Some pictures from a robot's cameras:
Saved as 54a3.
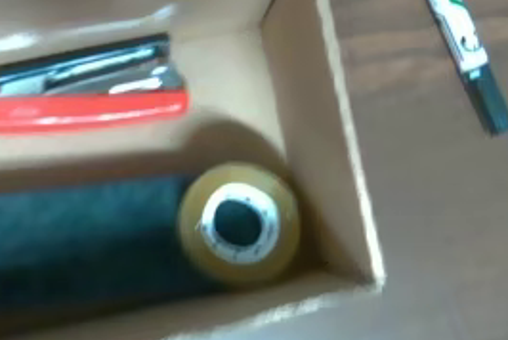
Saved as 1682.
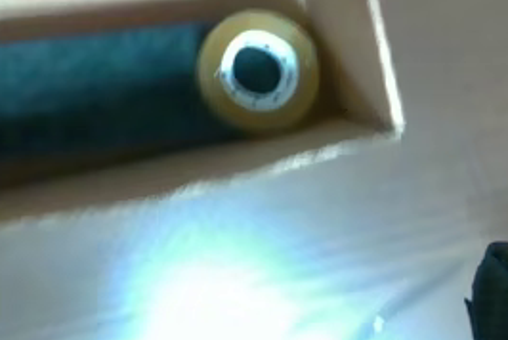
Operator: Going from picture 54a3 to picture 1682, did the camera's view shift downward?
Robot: yes
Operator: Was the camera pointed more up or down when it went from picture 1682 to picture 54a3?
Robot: up
